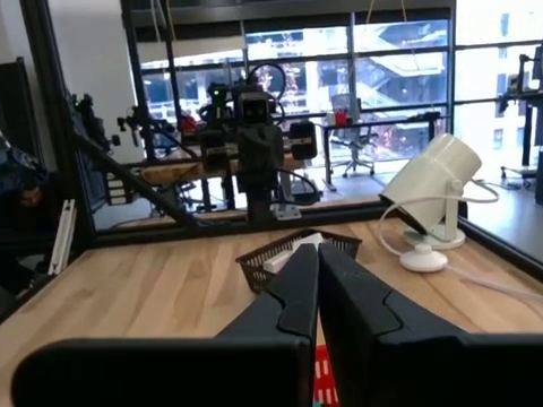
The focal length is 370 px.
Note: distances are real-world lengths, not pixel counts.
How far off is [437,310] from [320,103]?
4.14 meters

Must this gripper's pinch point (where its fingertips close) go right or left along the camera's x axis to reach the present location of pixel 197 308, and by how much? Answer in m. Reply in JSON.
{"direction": "left", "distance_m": 0.114}

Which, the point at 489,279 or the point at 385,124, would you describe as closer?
the point at 489,279

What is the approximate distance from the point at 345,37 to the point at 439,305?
168.11 inches

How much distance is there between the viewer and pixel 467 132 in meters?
4.22

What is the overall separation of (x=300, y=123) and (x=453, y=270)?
32.7 centimetres

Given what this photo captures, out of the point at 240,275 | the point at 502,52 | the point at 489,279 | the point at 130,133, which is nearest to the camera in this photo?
the point at 489,279

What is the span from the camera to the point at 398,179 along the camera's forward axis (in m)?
0.61

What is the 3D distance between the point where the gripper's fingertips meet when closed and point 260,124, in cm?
50.6

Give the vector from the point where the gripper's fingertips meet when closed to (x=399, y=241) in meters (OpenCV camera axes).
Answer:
(0.213, 0.049, 0.536)

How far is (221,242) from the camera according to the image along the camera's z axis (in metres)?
0.74

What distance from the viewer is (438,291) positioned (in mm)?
477

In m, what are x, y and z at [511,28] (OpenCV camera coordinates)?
(2.663, -1.935, 3.910)

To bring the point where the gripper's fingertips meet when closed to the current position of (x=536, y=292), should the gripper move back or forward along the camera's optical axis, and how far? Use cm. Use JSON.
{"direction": "forward", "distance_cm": 33.9}

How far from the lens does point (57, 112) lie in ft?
2.30

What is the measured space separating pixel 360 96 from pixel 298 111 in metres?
0.76

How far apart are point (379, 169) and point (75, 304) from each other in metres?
4.22

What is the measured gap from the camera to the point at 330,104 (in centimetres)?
434.3

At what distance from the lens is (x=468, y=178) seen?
588 mm

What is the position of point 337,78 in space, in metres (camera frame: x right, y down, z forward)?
(0.779, -1.465, 4.271)

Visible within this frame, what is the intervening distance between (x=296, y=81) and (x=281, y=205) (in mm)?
3779

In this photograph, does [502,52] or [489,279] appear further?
[502,52]

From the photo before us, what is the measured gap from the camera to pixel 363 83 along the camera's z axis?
4271 millimetres

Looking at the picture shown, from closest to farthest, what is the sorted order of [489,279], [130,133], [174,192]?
1. [489,279]
2. [174,192]
3. [130,133]

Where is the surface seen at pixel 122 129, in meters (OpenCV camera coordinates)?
(-0.969, -0.485, 2.441)

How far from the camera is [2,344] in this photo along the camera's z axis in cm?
46.6

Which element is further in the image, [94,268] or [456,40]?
[456,40]
